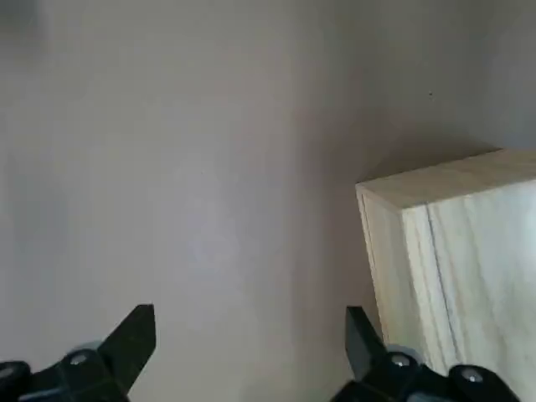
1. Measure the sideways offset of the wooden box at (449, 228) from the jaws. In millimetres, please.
Right by 200 millimeters
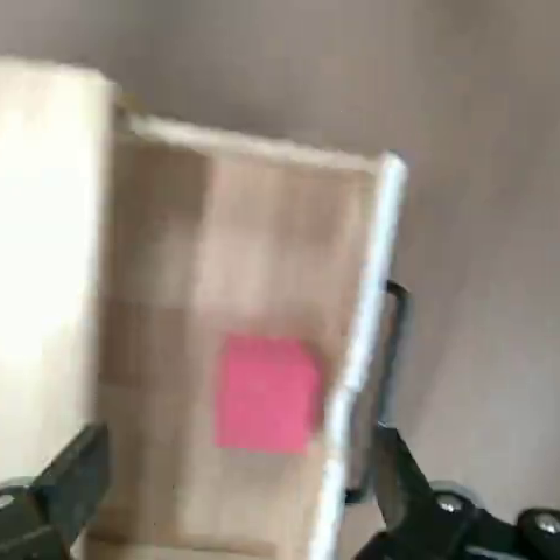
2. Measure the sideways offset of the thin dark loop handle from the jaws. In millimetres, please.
Right by 119 millimeters
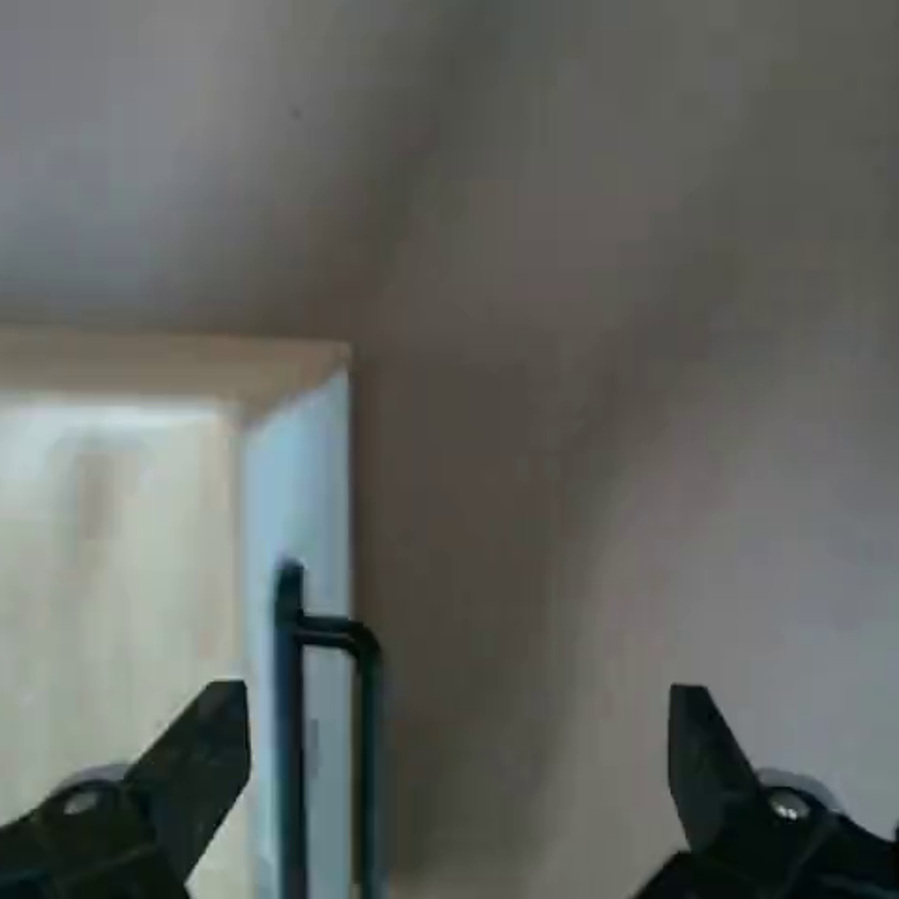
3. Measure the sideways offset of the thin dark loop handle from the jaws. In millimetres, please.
Left by 62 millimeters
